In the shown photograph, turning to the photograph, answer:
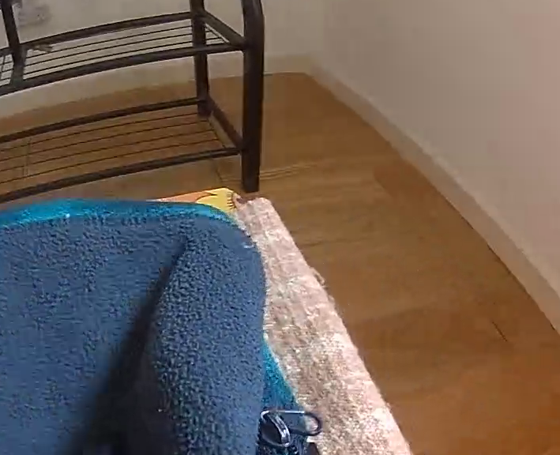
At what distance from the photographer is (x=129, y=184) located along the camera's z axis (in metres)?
0.797

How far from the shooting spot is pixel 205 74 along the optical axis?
998 mm

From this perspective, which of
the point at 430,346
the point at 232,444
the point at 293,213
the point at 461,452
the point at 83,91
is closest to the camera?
the point at 232,444

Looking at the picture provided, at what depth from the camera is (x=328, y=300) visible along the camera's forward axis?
248mm

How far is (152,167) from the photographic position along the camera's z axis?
0.800m

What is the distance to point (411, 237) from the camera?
77.5cm

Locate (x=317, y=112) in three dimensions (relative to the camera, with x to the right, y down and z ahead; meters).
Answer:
(0.090, -0.261, 1.085)

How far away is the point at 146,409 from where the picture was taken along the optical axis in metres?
0.091

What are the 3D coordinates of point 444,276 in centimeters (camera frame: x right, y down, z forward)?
(25.3, 6.6, 71.6)

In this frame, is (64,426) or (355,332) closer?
(64,426)

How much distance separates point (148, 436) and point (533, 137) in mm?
720

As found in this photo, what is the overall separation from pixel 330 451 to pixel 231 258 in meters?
0.107

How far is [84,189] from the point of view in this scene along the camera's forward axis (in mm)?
773

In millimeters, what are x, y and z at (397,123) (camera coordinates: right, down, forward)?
(244, -218, 972)

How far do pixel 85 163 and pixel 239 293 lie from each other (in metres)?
0.785

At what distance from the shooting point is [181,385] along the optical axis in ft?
0.302

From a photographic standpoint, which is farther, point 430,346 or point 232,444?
point 430,346

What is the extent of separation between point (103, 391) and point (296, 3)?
1.261 meters

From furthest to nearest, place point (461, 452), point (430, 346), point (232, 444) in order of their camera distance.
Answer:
point (430, 346) → point (461, 452) → point (232, 444)

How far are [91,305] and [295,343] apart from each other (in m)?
0.132

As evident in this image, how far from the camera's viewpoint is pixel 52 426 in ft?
0.300

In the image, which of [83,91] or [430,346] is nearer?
[430,346]

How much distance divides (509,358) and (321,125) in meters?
0.621
